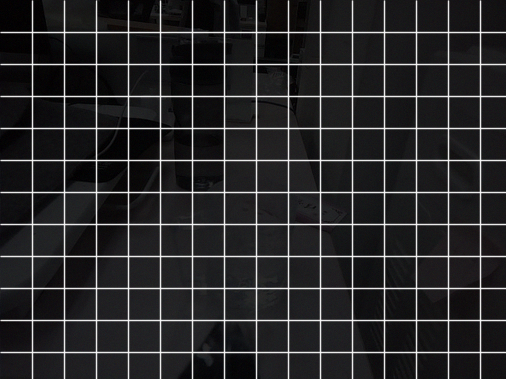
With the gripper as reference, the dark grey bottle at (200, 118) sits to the left.
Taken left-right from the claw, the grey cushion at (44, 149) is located 23.5 cm left.
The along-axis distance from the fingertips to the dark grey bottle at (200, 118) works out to 37.8 cm.
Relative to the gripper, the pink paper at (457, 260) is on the right.
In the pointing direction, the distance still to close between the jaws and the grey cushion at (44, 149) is 30.9 cm.
